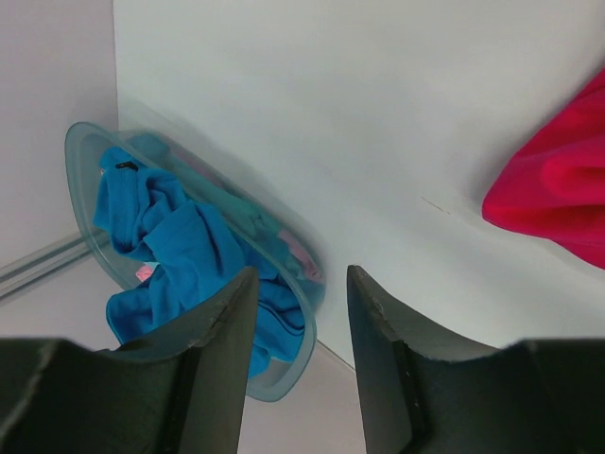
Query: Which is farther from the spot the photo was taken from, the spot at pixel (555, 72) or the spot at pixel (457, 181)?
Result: The spot at pixel (457, 181).
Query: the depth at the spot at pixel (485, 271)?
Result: About 29.2 centimeters.
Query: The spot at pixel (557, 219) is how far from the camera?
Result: About 21.1 centimeters.
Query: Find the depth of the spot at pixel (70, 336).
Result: About 45.3 centimeters.
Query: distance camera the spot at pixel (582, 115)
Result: About 20.1 centimeters.
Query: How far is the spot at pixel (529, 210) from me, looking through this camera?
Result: About 21.9 centimeters.
